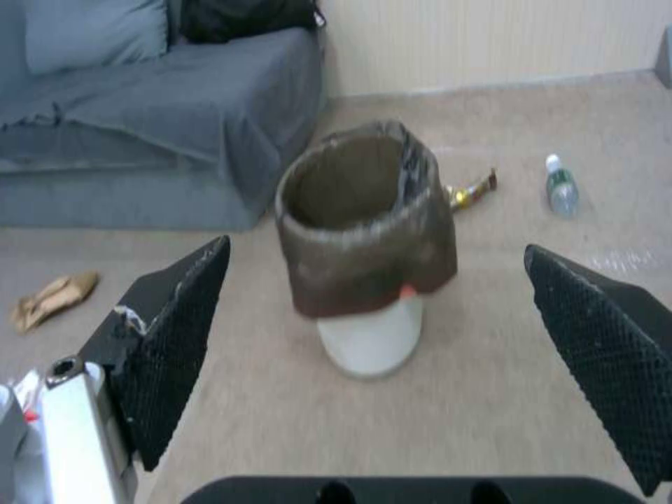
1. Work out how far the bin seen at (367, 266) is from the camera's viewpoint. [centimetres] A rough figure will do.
48cm or so.
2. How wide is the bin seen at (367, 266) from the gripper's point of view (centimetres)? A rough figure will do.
Best guess: 25cm.
